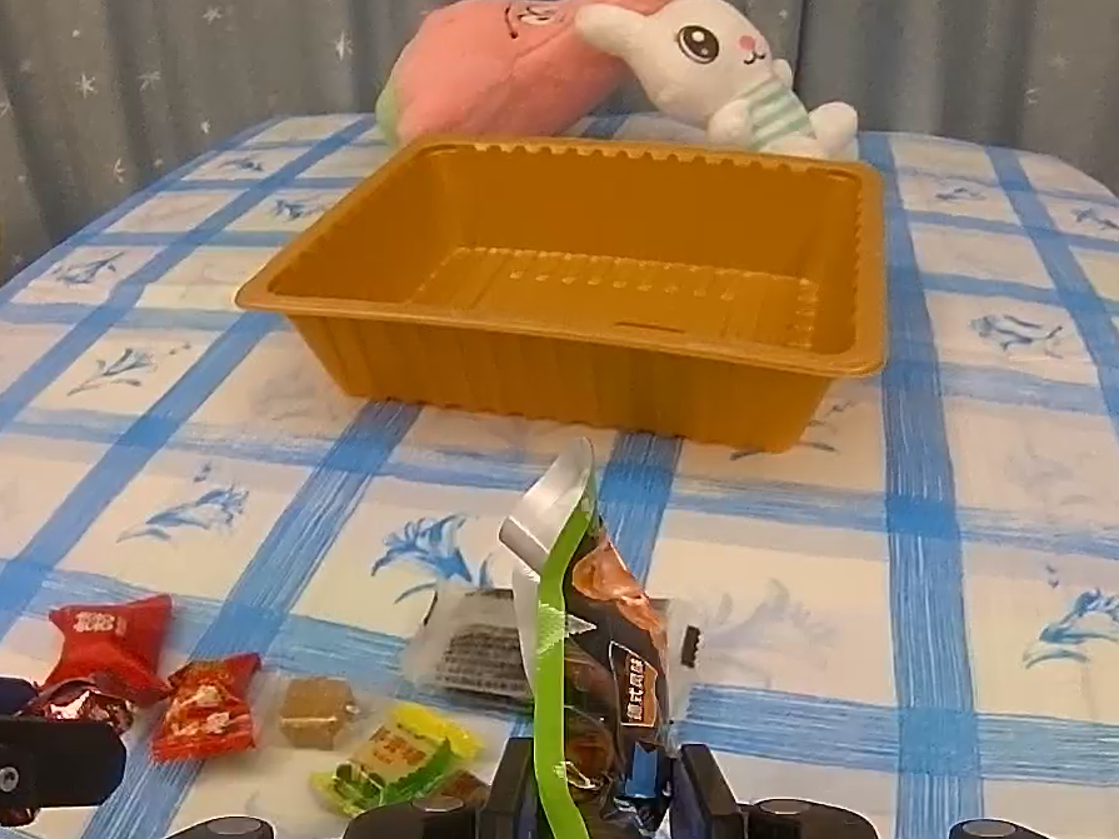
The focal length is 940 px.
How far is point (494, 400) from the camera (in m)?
0.402
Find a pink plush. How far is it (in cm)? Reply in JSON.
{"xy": [480, 63], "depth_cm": 57.8}
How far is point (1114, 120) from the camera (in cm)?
74.2
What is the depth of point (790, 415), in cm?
36.3
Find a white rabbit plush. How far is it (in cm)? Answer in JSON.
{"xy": [703, 63], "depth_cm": 53.8}
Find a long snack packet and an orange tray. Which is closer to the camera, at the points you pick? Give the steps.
Long snack packet: pixel (592, 633), depth ≈ 14.2 cm
Orange tray: pixel (598, 283), depth ≈ 49.7 cm
Depths: 14.2 < 49.7
Closer: long snack packet
